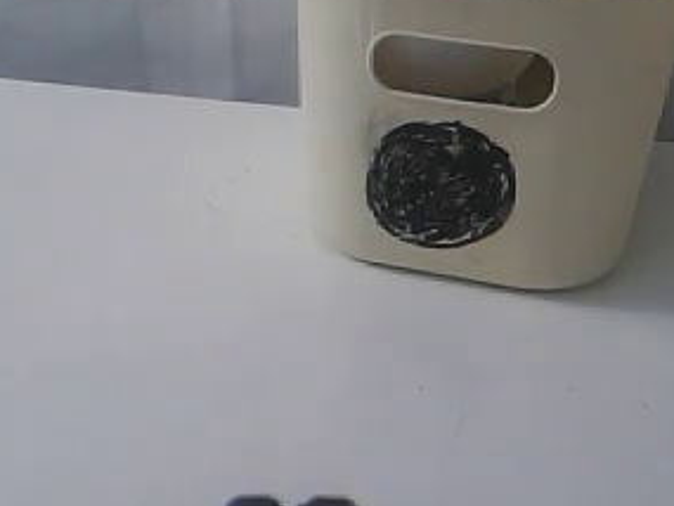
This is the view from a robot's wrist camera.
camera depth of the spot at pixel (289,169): 659 millimeters.
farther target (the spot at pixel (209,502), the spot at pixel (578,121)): The spot at pixel (578,121).
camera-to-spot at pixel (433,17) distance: 473 millimeters.
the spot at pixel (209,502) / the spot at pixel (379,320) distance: 144 millimeters.
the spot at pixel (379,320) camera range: 514 millimeters.
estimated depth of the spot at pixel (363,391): 464 millimeters.
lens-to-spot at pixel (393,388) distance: 467 millimeters.
